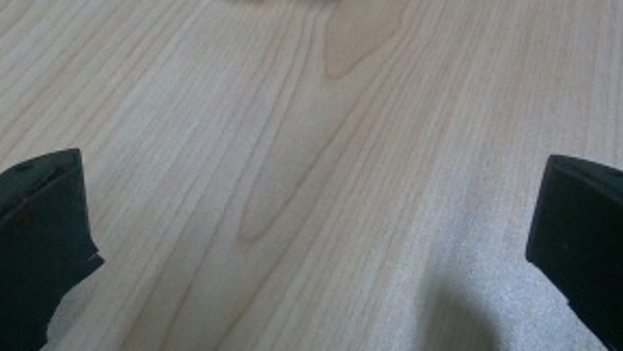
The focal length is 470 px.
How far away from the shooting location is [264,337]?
10.5cm

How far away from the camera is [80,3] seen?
0.513 ft

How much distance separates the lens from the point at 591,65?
0.153m

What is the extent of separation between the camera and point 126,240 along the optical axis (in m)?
0.114

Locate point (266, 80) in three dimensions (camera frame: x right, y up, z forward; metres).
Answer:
(-0.014, 0.029, 0.143)

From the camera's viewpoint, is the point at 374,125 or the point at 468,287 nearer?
the point at 468,287

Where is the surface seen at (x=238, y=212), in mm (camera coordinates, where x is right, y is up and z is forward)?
(-19, -9, 120)

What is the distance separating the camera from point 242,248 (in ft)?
0.378

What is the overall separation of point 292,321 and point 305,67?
0.254 ft

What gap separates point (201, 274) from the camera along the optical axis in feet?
0.364

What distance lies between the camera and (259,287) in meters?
0.111

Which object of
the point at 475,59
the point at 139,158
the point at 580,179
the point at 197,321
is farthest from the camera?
the point at 475,59

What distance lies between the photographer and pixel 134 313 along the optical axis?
10.5 centimetres

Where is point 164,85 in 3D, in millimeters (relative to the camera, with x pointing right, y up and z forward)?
(-45, 28, 140)

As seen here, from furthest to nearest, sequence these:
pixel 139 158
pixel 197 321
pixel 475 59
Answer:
1. pixel 475 59
2. pixel 139 158
3. pixel 197 321

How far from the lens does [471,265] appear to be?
117 mm

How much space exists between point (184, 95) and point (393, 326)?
0.086 m

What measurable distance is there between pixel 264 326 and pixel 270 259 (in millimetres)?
16

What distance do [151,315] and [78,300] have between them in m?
0.018

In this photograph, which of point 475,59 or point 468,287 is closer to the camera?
point 468,287

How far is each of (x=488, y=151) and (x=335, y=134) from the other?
0.042 metres

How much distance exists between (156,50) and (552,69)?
12.5 cm

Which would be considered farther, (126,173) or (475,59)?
(475,59)
